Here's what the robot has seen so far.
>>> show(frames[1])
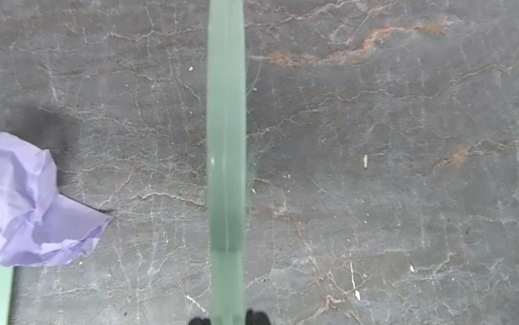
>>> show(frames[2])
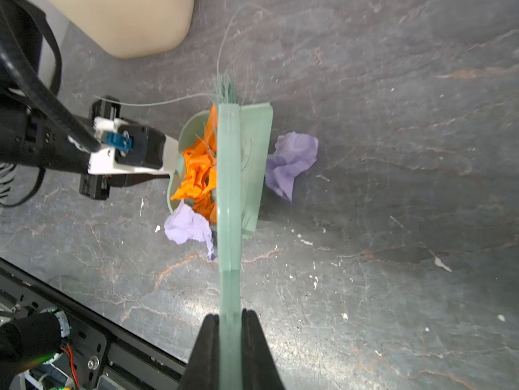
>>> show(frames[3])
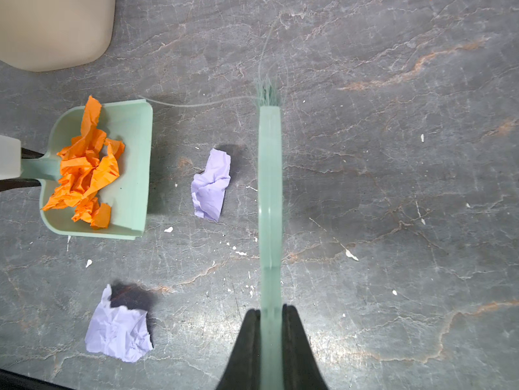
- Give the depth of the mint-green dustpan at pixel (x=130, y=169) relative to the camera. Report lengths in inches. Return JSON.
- {"result_in": 10.5}
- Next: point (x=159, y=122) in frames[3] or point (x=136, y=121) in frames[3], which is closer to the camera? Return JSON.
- {"result": "point (x=136, y=121) in frames[3]"}
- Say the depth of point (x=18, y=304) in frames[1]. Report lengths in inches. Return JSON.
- {"result_in": 7.6}
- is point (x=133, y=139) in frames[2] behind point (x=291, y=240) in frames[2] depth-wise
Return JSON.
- {"result": false}
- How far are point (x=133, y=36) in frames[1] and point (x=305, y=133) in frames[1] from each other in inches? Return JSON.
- {"result_in": 5.3}
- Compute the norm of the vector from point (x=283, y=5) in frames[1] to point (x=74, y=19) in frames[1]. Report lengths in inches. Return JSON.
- {"result_in": 5.7}
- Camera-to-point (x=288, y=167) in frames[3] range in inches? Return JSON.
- {"result_in": 10.4}
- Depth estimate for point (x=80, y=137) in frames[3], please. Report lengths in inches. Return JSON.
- {"result_in": 11.1}
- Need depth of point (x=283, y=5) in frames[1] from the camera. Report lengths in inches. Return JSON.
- {"result_in": 10.0}
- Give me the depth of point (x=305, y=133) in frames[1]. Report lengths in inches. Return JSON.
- {"result_in": 10.0}
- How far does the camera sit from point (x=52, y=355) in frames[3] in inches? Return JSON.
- {"result_in": 11.3}
